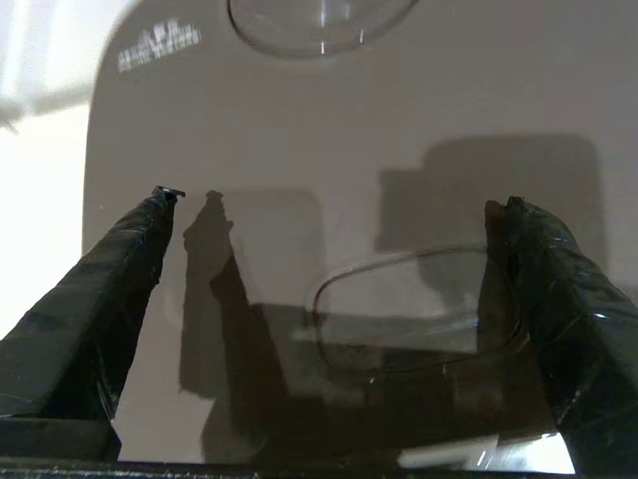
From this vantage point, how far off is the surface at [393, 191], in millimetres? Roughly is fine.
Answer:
It's roughly 125 mm from the lens.
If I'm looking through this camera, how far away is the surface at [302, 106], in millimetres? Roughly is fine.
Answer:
Estimated at 128 mm.
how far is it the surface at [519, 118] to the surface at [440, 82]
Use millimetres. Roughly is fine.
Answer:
24 mm
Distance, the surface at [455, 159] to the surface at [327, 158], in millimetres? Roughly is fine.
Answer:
Approximately 36 mm.
